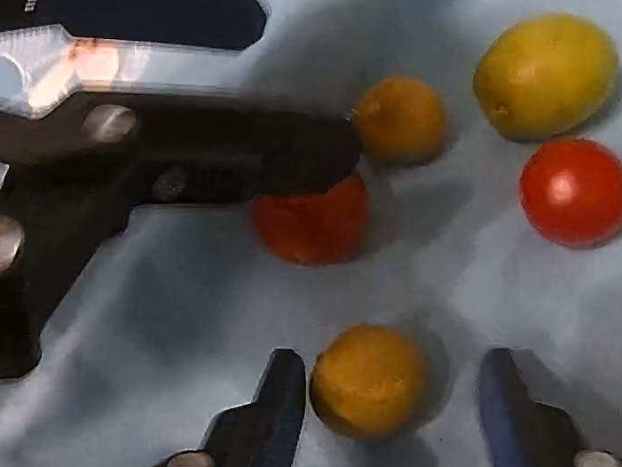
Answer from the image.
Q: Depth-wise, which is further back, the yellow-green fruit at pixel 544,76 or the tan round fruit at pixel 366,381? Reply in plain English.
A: Looking at the yellow-green fruit at pixel 544,76 and the tan round fruit at pixel 366,381, the one further back is the yellow-green fruit.
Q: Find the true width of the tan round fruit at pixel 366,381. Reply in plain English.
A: To fit around the tan round fruit at pixel 366,381, the fingers should spread 2.4 centimeters.
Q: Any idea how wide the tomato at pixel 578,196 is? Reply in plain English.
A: From the image, the width of the tomato at pixel 578,196 is estimated at 2.9 centimeters.
